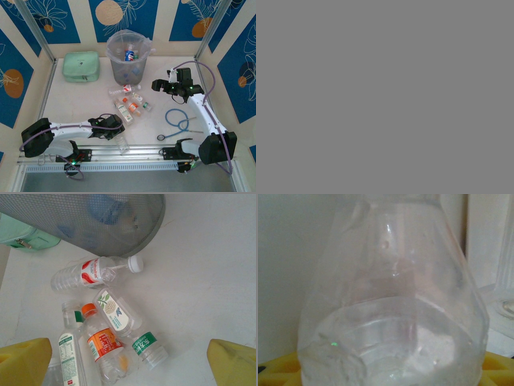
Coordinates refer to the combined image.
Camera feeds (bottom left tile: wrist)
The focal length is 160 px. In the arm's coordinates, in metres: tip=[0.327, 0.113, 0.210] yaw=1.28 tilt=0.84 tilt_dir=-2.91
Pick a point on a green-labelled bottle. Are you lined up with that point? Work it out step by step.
Green-labelled bottle: at (146, 346)
Spot straight below the gripper: (185, 334)
Gap right in the picture ~ -0.051 m
Gap up in the picture ~ -0.016 m
Picture right, in the arm's axes = (cos(yaw), sin(yaw)) = (cos(1.28), sin(1.28)) = (0.287, 0.958)
Picture up, in the arm's axes = (-sin(yaw), cos(yaw)) = (-0.958, 0.287)
Move = gap right * picture right + gap up * picture up = -0.051 * (0.287, 0.958) + (-0.016) * (-0.958, 0.287) = (0.001, -0.053) m
Target = tip + move = (0.327, 0.113) + (0.001, -0.053) = (0.328, 0.060) m
Distance to move = sqrt(0.001**2 + (-0.053)**2) = 0.053 m
Lined up (within 0.02 m)? 0.053 >= 0.02, so no
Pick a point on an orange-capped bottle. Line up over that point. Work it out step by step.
Orange-capped bottle: at (102, 342)
Spot straight below the gripper: (185, 334)
Gap right in the picture ~ -0.131 m
Gap up in the picture ~ -0.014 m
Picture right, in the arm's axes = (cos(yaw), sin(yaw)) = (cos(1.28), sin(1.28)) = (0.287, 0.958)
Picture up, in the arm's axes = (-sin(yaw), cos(yaw)) = (-0.958, 0.287)
Move = gap right * picture right + gap up * picture up = -0.131 * (0.287, 0.958) + (-0.014) * (-0.958, 0.287) = (-0.024, -0.130) m
Target = tip + move = (0.327, 0.113) + (-0.024, -0.130) = (0.303, -0.017) m
Distance to move = sqrt((-0.024)**2 + (-0.130)**2) = 0.132 m
Lined up before the move (within 0.02 m)? 0.132 >= 0.02, so no
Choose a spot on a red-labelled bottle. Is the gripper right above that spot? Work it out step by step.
Red-labelled bottle: at (94, 272)
Spot straight below the gripper: (185, 334)
Gap right in the picture ~ -0.149 m
Gap up in the picture ~ 0.114 m
Picture right, in the arm's axes = (cos(yaw), sin(yaw)) = (cos(1.28), sin(1.28)) = (0.287, 0.958)
Picture up, in the arm's axes = (-sin(yaw), cos(yaw)) = (-0.958, 0.287)
Move = gap right * picture right + gap up * picture up = -0.149 * (0.287, 0.958) + 0.114 * (-0.958, 0.287) = (-0.152, -0.110) m
Target = tip + move = (0.327, 0.113) + (-0.152, -0.110) = (0.175, 0.003) m
Distance to move = sqrt((-0.152)**2 + (-0.110)**2) = 0.188 m
Lined up (within 0.02 m)? 0.188 >= 0.02, so no
